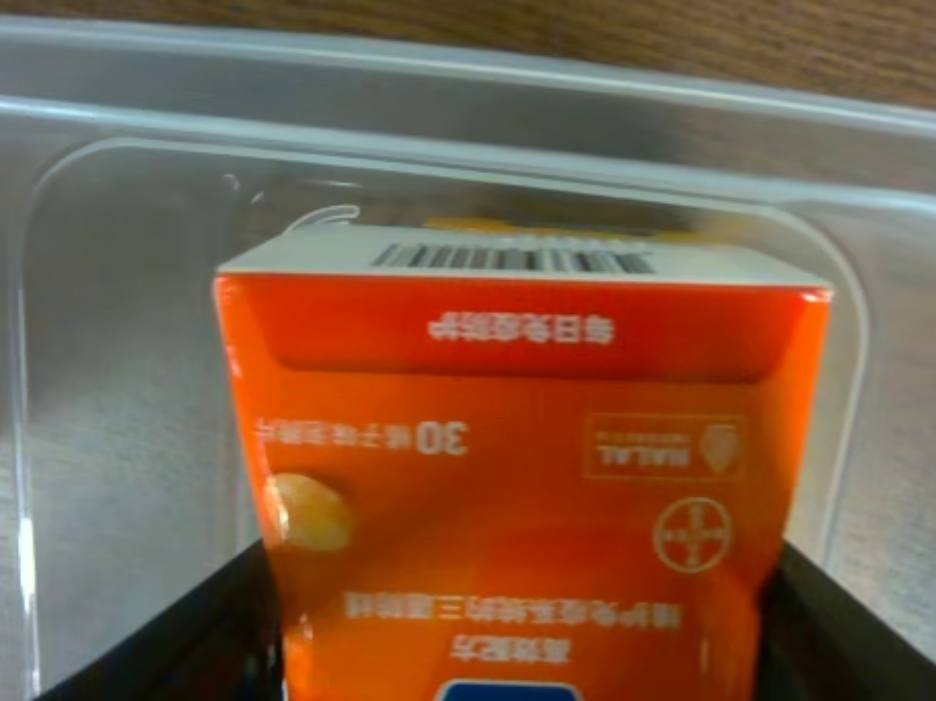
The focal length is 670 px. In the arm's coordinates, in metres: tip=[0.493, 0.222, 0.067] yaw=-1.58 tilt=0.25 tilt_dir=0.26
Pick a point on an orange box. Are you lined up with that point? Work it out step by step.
Orange box: pixel (523, 395)
Spot straight below the gripper: (486, 573)
Error right in the image ~ 0.005 m
Error up in the image ~ 0.031 m
Image right, in the arm's axes = (cos(yaw), sin(yaw)) = (cos(-1.58), sin(-1.58)) = (-0.009, -1.000)
Image up, in the arm's axes = (-sin(yaw), cos(yaw)) = (1.000, -0.009)
Move = error right * image right + error up * image up = 0.005 * (-0.009, -1.000) + 0.031 * (1.000, -0.009) = (0.031, -0.005) m
Goal = tip + move = (0.493, 0.222) + (0.031, -0.005) = (0.524, 0.217) m
Length of the move = sqrt(0.031**2 + (-0.005)**2) = 0.031 m
Lined up (within 0.02 m)? 0.031 >= 0.02, so no
